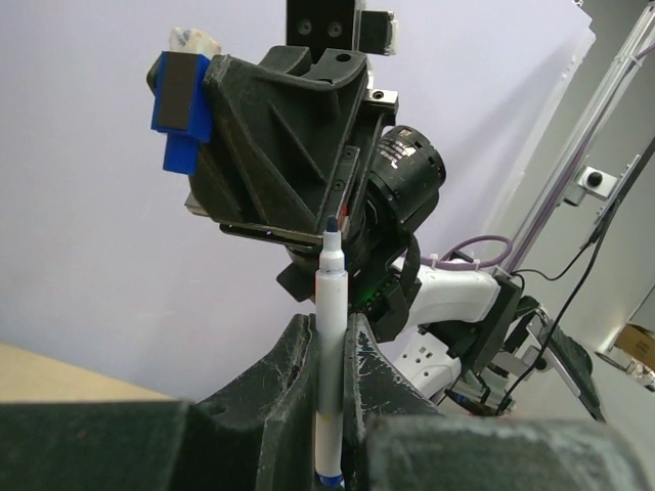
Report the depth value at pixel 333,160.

approx. 19.6 centimeters

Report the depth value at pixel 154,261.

approx. 70.0 centimeters

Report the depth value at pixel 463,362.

approx. 51.7 centimeters

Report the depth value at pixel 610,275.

approx. 278.8 centimeters

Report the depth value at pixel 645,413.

approx. 241.0 centimeters

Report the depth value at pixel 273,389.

approx. 8.5 centimeters

